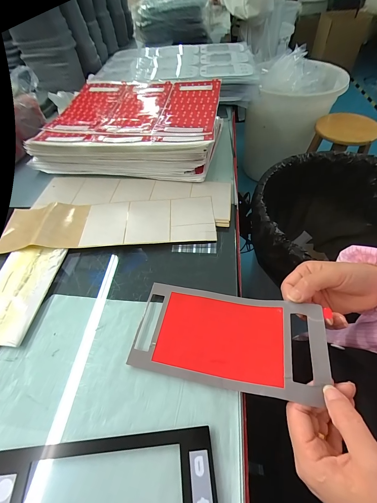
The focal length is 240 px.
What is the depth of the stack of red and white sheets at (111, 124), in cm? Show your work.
Edges: (25, 142), (217, 142)
Physical size ≈ 39.1 cm
Size in the image = 217 - 25 = 192 px
Depth = focal length * physical size / size in the image = 240 * 39.1 / 192 = 48.9 cm
